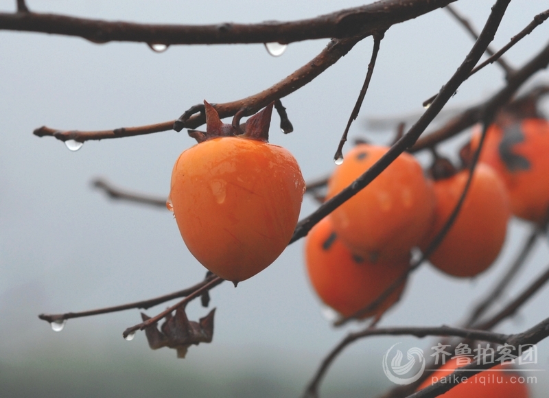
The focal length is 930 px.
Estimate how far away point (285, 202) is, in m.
0.374
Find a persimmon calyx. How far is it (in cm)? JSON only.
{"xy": [229, 130], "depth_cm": 38.7}
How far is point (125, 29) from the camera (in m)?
0.305
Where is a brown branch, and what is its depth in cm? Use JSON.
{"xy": [130, 305], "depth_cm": 41.7}
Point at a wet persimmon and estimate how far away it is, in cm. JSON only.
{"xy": [236, 197], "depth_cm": 36.8}
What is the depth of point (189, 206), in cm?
37.4
